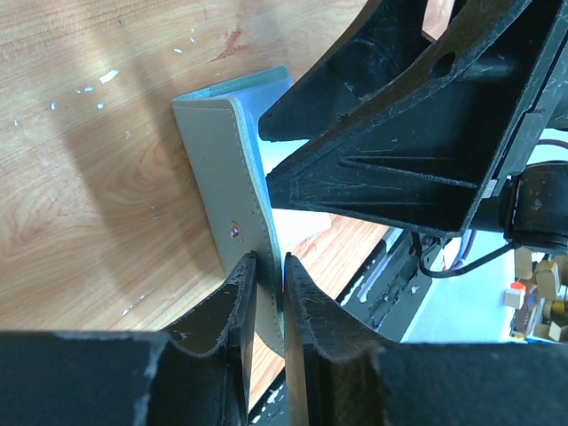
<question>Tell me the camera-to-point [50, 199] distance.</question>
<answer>approximately 5.7 in</answer>
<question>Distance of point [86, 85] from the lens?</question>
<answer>approximately 6.0 in</answer>
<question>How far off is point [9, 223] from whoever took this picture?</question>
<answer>approximately 5.4 in</answer>
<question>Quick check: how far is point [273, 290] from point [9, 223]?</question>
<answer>approximately 3.9 in</answer>
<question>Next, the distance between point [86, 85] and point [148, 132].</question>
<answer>approximately 1.3 in</answer>
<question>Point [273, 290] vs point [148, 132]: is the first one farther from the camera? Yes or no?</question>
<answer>no</answer>
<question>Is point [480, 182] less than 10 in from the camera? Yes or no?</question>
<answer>yes</answer>
